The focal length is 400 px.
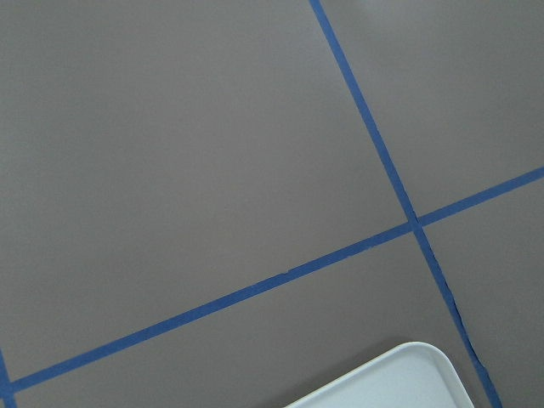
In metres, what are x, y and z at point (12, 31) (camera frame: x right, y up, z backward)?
(-0.266, 0.178, -0.401)

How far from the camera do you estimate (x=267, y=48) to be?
0.406 metres

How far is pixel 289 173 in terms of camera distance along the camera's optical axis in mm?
386

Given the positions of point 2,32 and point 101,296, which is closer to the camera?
point 101,296

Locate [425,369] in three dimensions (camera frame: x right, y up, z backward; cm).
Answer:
(13.9, -14.8, -35.8)

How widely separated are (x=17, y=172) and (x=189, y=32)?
0.713ft

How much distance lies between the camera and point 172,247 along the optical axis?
1.216 ft

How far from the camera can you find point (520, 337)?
367 millimetres

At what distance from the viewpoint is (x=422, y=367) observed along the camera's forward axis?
358 millimetres

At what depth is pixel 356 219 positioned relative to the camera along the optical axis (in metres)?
0.380

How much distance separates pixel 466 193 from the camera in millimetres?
388

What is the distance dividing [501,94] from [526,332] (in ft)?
0.775

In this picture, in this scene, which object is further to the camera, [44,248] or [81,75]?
[81,75]

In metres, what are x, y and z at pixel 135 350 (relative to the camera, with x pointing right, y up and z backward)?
(-0.123, -0.130, -0.355)

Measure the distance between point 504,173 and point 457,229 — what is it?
7.6cm

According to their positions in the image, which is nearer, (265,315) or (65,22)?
(265,315)

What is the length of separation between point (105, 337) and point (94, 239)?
90mm

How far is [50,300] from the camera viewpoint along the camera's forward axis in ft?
1.179

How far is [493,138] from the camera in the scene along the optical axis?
0.398 m

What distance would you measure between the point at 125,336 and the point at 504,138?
0.413 metres

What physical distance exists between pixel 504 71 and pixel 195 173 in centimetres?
33.6
